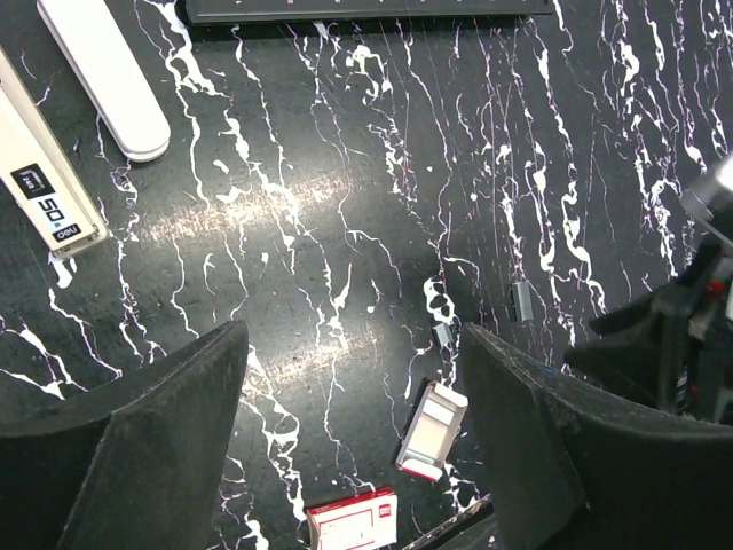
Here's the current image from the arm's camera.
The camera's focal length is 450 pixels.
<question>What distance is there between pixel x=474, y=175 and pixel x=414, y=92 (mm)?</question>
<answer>88 mm</answer>
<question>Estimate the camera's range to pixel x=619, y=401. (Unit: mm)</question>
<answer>84 mm</answer>
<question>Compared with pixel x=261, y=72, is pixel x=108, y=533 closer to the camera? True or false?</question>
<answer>True</answer>
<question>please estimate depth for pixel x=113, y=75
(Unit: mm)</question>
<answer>242 mm</answer>
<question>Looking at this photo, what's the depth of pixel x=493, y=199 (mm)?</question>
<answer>398 mm</answer>
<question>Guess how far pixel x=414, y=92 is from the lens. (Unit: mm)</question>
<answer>365 mm</answer>
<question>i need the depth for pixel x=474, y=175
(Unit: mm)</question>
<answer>390 mm</answer>
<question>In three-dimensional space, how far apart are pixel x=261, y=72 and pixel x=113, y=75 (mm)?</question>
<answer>103 mm</answer>
